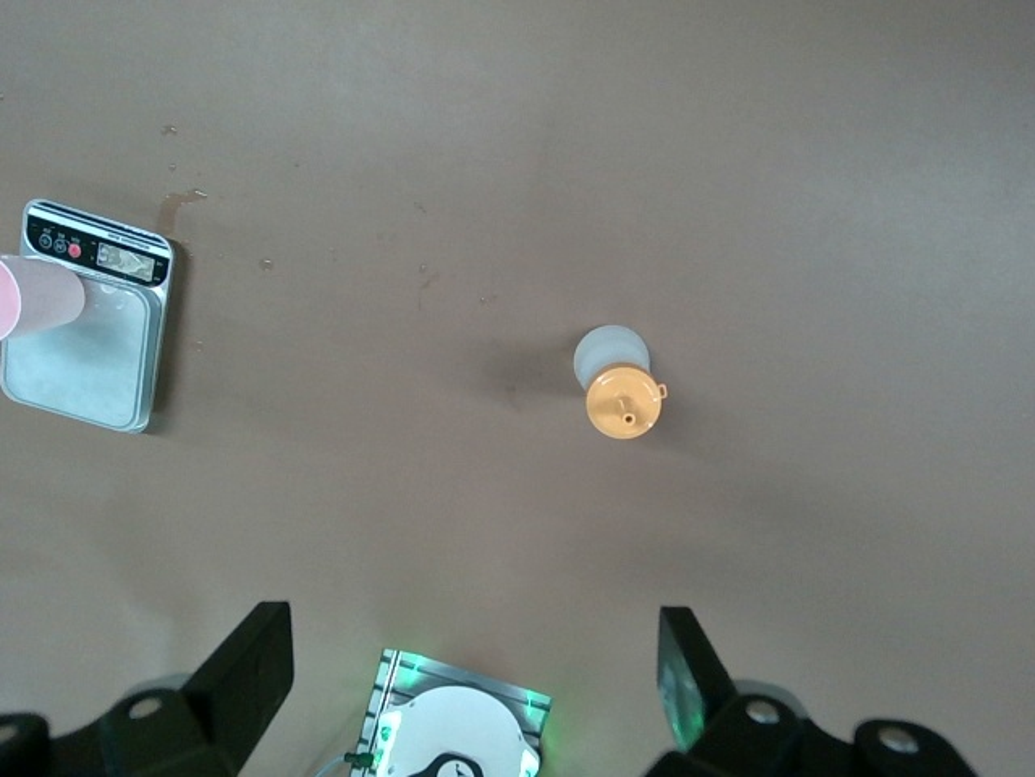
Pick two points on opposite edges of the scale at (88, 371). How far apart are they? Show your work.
True span ≈ 19.7 cm
Opposite edges: (71, 417), (102, 218)
Span in the image = sqrt((102 - 71)^2 + (417 - 218)^2) = 201 px
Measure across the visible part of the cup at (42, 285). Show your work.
True span ≈ 6.0 cm
Opposite edges: (42, 261), (42, 329)
Span in the image = 329 - 261 = 68 px
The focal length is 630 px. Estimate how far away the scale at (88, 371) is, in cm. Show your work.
Distance from the camera = focal length * true span / span in the image = 630 * 19.7 / 201 = 61.7 cm
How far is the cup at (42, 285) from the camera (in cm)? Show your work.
Distance from the camera = focal length * true span / span in the image = 630 * 6.0 / 68 = 55.6 cm
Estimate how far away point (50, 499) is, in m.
0.681
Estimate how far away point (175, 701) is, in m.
0.111
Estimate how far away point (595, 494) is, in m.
0.630
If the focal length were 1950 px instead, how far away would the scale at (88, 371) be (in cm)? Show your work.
Distance from the camera = focal length * true span / span in the image = 1950 * 19.7 / 201 = 191.1 cm
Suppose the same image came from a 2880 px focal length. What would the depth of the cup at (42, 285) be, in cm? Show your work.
Distance from the camera = focal length * true span / span in the image = 2880 * 6.0 / 68 = 254.1 cm
